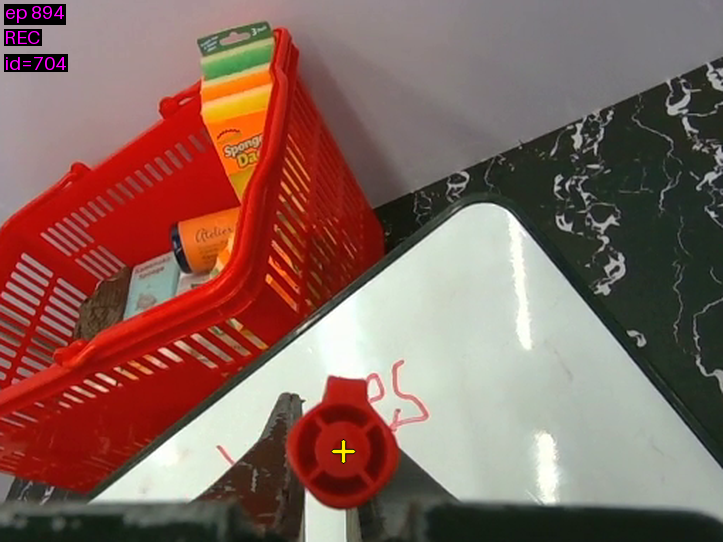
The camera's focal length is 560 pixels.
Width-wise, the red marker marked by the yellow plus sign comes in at 0.6 in.
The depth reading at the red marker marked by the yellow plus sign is 3.2 in.
